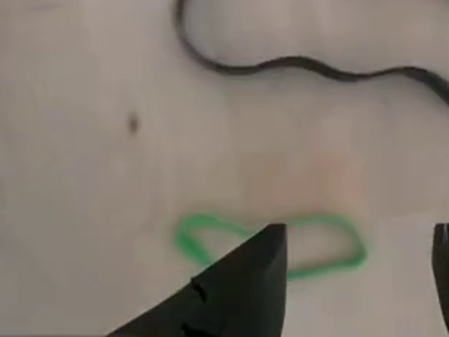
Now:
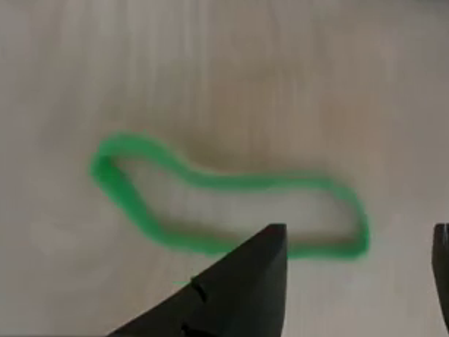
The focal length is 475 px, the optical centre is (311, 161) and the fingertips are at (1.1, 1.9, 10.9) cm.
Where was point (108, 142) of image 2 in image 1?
[183, 220]
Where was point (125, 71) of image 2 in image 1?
[185, 175]
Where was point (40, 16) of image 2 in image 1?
[131, 154]
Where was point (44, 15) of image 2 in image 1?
[133, 153]
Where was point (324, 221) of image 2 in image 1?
[331, 244]
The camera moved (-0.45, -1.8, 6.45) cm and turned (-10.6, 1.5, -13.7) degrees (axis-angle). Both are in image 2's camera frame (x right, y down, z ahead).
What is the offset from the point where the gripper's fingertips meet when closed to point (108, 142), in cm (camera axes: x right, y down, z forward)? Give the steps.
In image 1: (183, 220)
Lens distortion: small
Without the rotation = (183, 220) rotated by (10.6, -1.5, 13.7) degrees = (170, 99)
Shift in x = 170 - 108 = 62 px
Pixels from centre = 170 - 311 = -141 px
Depth = (focal length · move right - pixels from centre · move ahead) / shift = (475 · (-0.45) - (-141) · 6.45) / 62 = (-213.75 - (-909.45)) / 62 = 695.7 / 62 = 11.2 cm
Right of the camera = (x - centre x) · depth / focal length = (108 - 311) · 11.2 / 475 = -4.8 cm
Down from the camera = (y - centre y) · depth / focal length = (142 - 161) · 11.2 / 475 = -0.4 cm
Offset = (right, down, depth) - fingertips = (-4.8, -0.4, 11.2) - (1.1, 1.9, 10.9) = (-5.9, -2.3, 0.3) cm
Would closing now pinch that exact spot? no
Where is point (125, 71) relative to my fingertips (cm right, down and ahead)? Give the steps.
In image 1: (185, 175)
Lens distortion: small
Without the rotation = (185, 175) rotated by (10.6, -1.5, 13.7) degrees = (180, 54)
Shift in x = 180 - 125 = 55 px
Pixels from centre = 180 - 311 = -131 px
Depth = (focal length · move right - pixels from centre · move ahead) / shift = (475 · (-0.45) - (-131) · 6.45) / 55 = (-213.75 - (-844.95)) / 55 = 631.2 / 55 = 11.5 cm
Right of the camera = (x - centre x) · depth / focal length = (125 - 311) · 11.5 / 475 = -4.5 cm
Down from the camera = (y - centre y) · depth / focal length = (71 - 161) · 11.5 / 475 = -2.2 cm
Offset = (right, down, depth) - fingertips = (-4.5, -2.2, 11.5) - (1.1, 1.9, 10.9) = (-5.6, -4.1, 0.6) cm
Would closing now pinch that exact spot? no
